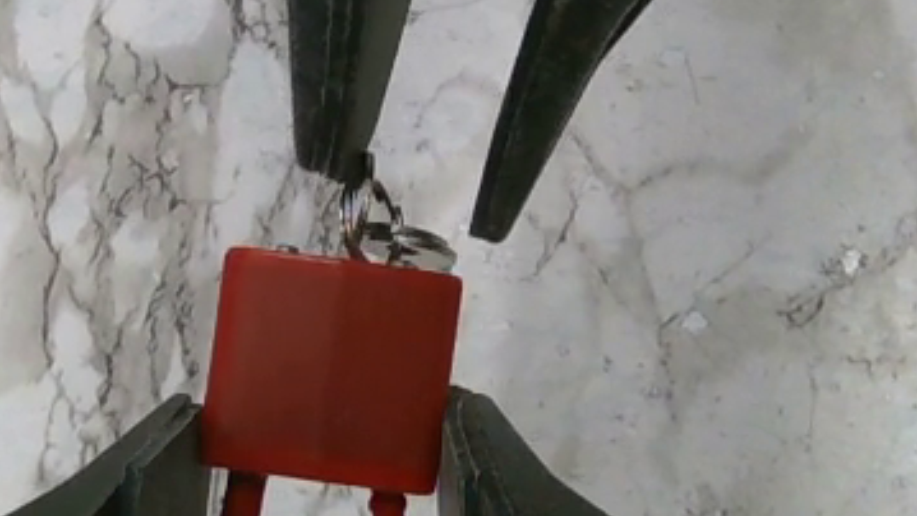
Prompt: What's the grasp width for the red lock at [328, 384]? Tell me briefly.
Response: The estimated width of the red lock at [328, 384] is 3.2 centimetres.

